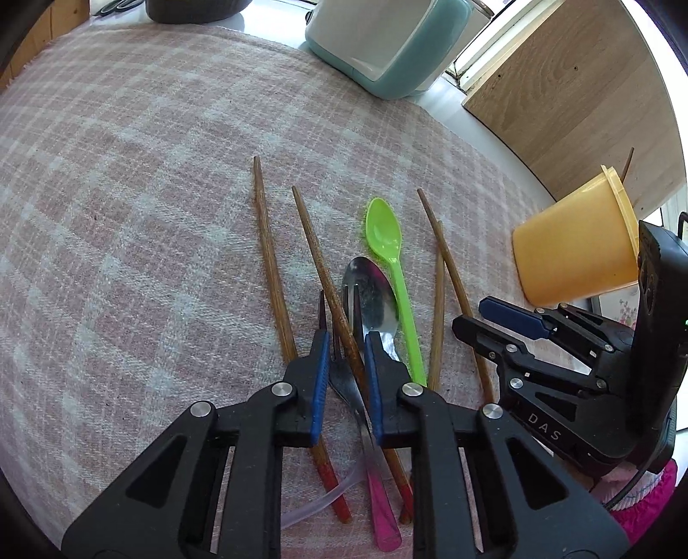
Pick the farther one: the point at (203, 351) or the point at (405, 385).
point at (203, 351)
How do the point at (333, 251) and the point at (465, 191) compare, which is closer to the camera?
point at (333, 251)
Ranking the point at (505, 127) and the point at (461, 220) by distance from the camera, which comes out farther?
point at (505, 127)
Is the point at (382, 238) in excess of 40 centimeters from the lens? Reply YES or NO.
NO
